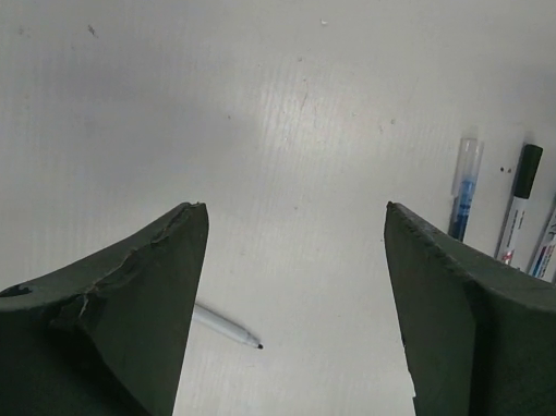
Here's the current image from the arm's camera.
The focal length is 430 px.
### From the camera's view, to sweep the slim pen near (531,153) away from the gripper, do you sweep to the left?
No

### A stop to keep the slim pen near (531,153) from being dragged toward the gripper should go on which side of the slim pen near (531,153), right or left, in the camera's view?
Left

